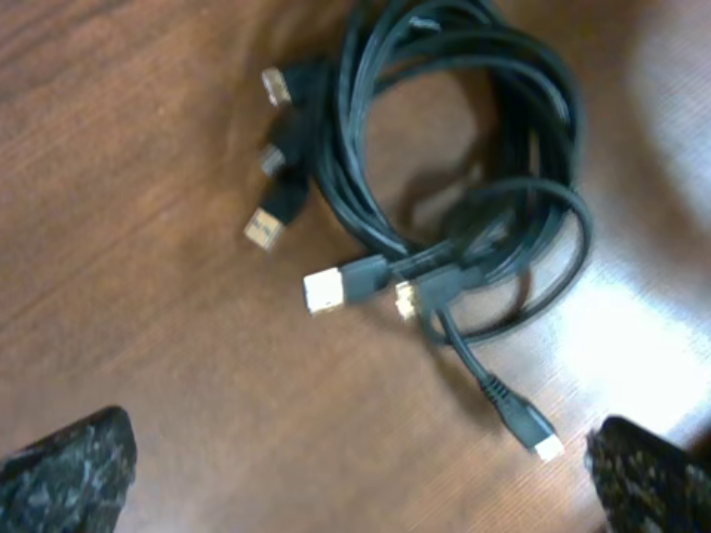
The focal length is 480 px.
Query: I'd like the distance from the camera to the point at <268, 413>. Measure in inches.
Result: 8.2
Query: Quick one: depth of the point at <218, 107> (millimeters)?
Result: 196
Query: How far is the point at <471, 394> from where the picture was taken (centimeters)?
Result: 22.1
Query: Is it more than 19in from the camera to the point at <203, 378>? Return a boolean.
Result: false
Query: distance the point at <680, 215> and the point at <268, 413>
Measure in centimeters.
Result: 21.9
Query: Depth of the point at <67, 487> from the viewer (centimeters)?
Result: 7.5
